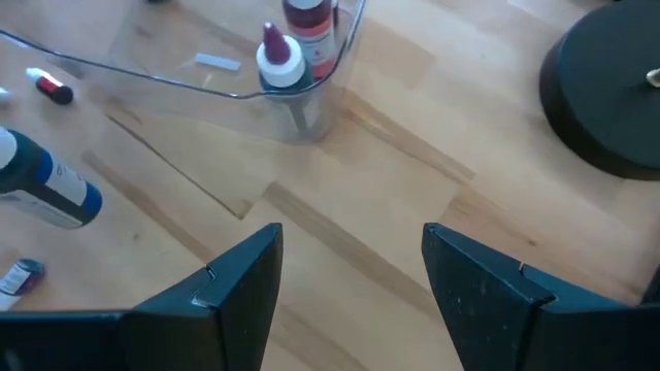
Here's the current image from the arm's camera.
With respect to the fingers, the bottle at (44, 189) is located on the left.
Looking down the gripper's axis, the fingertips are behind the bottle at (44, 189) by 9 cm.
